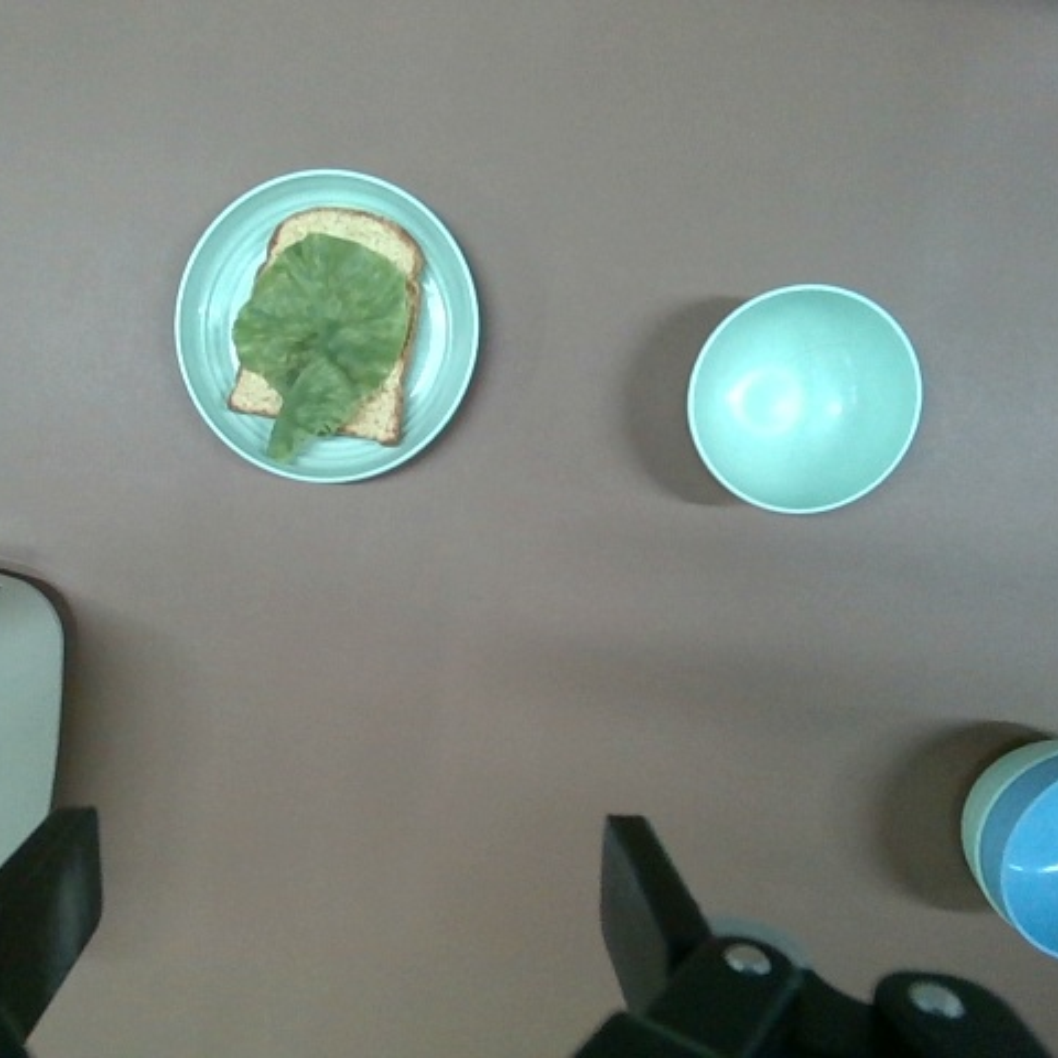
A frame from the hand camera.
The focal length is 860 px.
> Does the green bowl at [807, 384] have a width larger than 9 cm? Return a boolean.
true
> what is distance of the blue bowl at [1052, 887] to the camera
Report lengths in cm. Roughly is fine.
about 56 cm
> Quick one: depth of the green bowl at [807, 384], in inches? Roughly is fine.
about 21 in
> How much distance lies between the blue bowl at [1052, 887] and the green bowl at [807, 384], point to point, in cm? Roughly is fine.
about 37 cm
